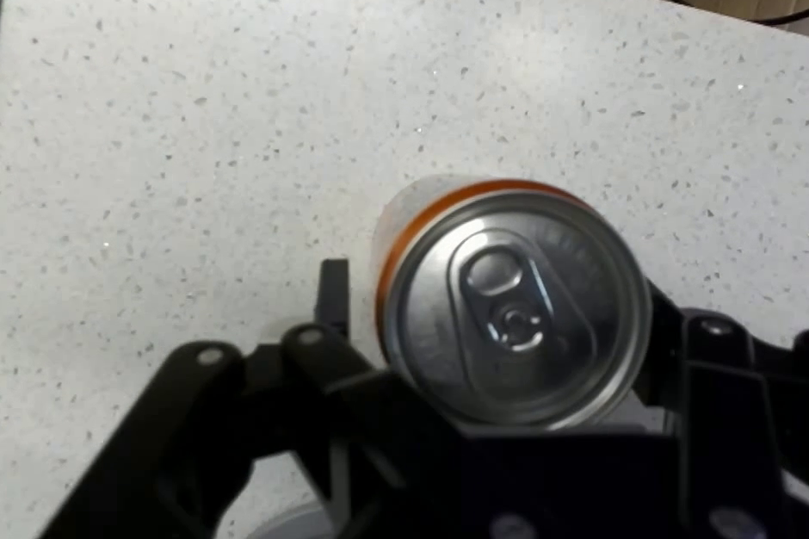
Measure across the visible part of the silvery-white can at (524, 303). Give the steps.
True span ≈ 5.8 cm
Opposite edges: (376, 293), (649, 312)
Span in the image = √((649 − 376)² + (312 − 293)²) = 274 px
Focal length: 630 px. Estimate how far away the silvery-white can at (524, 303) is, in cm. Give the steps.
Distance = focal length × true span / span in the image = 630 × 5.8 / 274 = 13.3 cm
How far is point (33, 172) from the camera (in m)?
0.227
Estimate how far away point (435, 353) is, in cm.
13.7
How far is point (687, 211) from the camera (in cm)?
22.8
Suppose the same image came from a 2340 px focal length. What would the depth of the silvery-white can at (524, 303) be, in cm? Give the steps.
Distance = focal length × true span / span in the image = 2340 × 5.8 / 274 = 49.5 cm
